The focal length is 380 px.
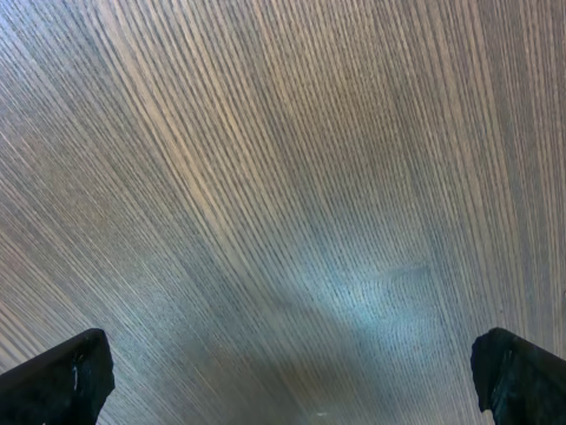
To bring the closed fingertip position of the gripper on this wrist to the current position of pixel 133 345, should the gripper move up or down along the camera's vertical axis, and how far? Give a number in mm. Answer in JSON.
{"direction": "down", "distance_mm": 43}

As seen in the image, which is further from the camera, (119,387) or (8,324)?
(119,387)

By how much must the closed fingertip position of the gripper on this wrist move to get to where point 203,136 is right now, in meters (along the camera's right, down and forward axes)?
(-0.037, -0.066, 0.068)

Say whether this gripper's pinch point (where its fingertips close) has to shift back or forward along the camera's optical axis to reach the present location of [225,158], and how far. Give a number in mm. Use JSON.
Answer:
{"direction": "forward", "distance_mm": 73}

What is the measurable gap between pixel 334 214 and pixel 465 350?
0.429ft

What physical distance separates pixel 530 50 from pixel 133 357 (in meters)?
0.252

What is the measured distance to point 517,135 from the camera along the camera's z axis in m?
0.163

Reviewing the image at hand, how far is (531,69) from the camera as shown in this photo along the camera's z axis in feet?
0.490

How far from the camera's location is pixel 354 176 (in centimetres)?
17.3

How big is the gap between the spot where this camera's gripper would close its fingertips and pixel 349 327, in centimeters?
13.3

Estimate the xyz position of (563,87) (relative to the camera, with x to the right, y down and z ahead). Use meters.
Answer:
(0.117, -0.052, 0.153)

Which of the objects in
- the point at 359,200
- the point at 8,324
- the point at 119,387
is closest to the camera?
the point at 359,200

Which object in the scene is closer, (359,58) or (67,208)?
(359,58)

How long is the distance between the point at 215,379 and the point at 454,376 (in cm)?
15.3

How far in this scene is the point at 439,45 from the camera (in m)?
0.145

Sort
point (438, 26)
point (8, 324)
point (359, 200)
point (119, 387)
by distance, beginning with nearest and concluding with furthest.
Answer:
point (438, 26) < point (359, 200) < point (8, 324) < point (119, 387)

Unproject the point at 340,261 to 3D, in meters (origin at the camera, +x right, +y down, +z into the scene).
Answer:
(0.030, 0.025, 0.196)

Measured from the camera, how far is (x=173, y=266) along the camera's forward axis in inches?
7.70

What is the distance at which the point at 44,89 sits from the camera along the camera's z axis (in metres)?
0.153

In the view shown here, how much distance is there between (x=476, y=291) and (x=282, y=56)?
16.1cm

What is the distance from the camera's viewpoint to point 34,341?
0.221m

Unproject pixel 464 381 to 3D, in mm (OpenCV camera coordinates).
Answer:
(119, 112, 245)

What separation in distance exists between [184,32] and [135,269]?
0.116m

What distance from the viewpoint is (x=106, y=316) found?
0.696 ft

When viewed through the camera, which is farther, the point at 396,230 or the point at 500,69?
the point at 396,230

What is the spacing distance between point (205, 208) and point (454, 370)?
188mm

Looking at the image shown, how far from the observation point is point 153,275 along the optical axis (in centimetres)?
19.8
